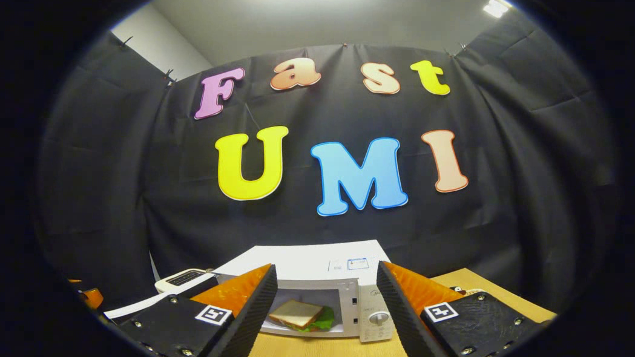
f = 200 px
Euclidean the sandwich located at <299, 314>–the microwave located at <324, 266> (m): 0.176
the sandwich located at <299, 314>-to-point <397, 166> depth gap (m): 0.331
farther object (point <263, 187> | the microwave located at <324, 266>): point <263, 187>
point <253, 163> camera range (m): 0.729
point <264, 60> camera distance (m): 0.834
